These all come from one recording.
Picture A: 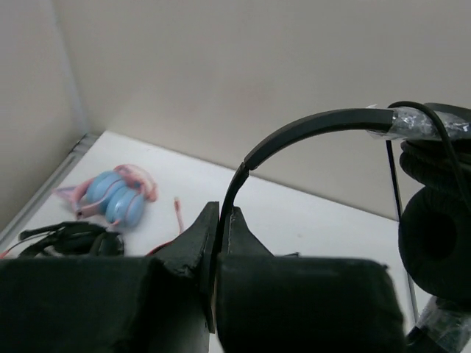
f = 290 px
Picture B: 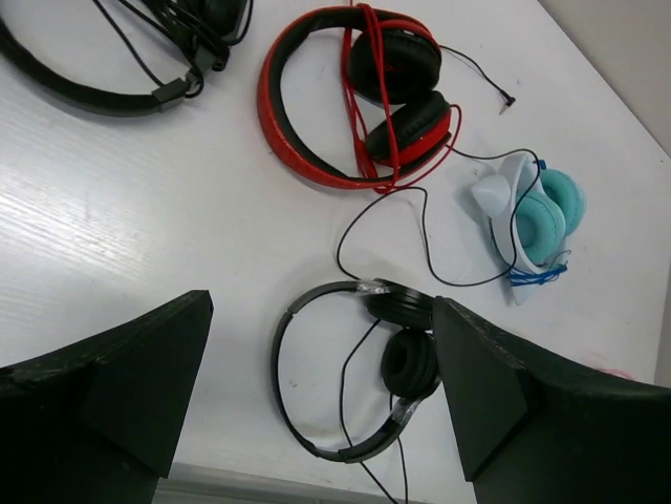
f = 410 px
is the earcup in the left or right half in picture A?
left

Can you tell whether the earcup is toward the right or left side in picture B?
right

